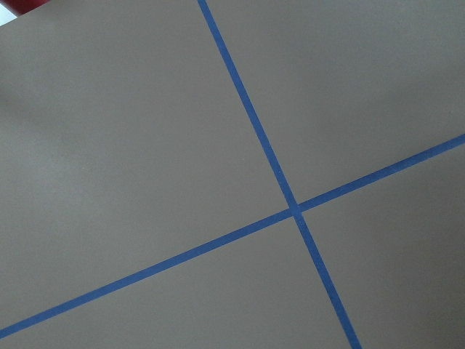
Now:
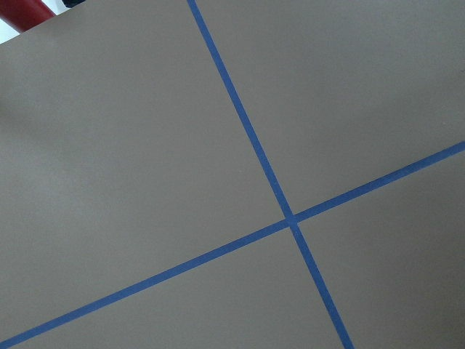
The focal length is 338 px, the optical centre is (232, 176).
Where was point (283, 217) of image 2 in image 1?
[287, 207]
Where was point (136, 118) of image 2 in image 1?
[137, 104]
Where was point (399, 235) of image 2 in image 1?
[405, 226]
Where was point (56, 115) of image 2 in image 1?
[55, 100]
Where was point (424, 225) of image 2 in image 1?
[431, 216]
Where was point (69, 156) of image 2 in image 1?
[68, 142]
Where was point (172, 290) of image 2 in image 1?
[173, 279]
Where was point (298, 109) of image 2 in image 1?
[303, 96]
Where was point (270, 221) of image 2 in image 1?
[274, 210]
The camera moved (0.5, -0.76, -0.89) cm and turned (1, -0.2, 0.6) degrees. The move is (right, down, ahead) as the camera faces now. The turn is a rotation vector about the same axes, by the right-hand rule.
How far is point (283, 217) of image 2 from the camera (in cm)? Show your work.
In image 1: (287, 207)
Lens distortion: small
With the camera's turn undone = (287, 207) rotated by (-1, 0.2, -0.6) degrees = (289, 212)
Shift in x = 289 − 283 = 6 px, too small to triangulate
Depth ≈ 39.9 cm
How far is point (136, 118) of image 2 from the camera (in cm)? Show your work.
In image 1: (137, 104)
Lens distortion: small
With the camera's turn undone = (137, 104) rotated by (-1, 0.2, -0.6) degrees = (138, 111)
Shift in y = 111 − 118 = -7 px, too small to triangulate
Depth ≈ 44.4 cm
